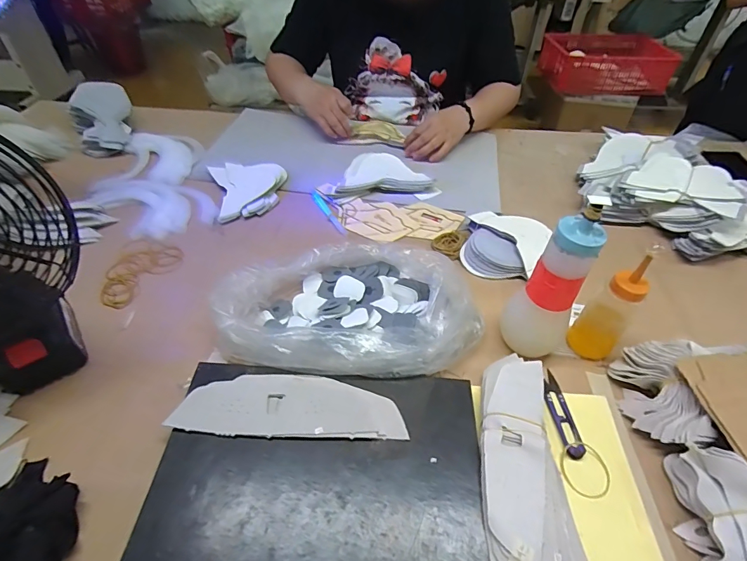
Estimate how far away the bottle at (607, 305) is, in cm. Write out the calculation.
Opposite edges: (655, 247), (580, 358)
True size ~ 15.0 cm
Apparent size = sqrt((655 - 580)**2 + (358 - 247)**2) = 134 px
Focal length ~ 410 px
Depth = focal length * true size / apparent size = 410 * 15.0 / 134 = 45.9 cm
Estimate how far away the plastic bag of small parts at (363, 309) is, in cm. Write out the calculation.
Opposite edges: (212, 309), (478, 309)
True size ~ 32.6 cm
Apparent size = 478 - 212 = 266 px
Depth = focal length * true size / apparent size = 410 * 32.6 / 266 = 50.2 cm
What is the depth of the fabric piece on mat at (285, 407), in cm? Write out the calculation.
Opposite edges: (163, 423), (407, 429)
True size ~ 24.9 cm
Apparent size = sqrt((407 - 163)**2 + (429 - 423)**2) = 244 px
Depth = focal length * true size / apparent size = 410 * 24.9 / 244 = 41.8 cm
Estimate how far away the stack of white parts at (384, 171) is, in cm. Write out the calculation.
Opposite edges: (334, 188), (434, 187)
True size ~ 18.2 cm
Apparent size = sqrt((434 - 334)**2 + (188 - 187)**2) = 100 px
Depth = focal length * true size / apparent size = 410 * 18.2 / 100 = 74.6 cm
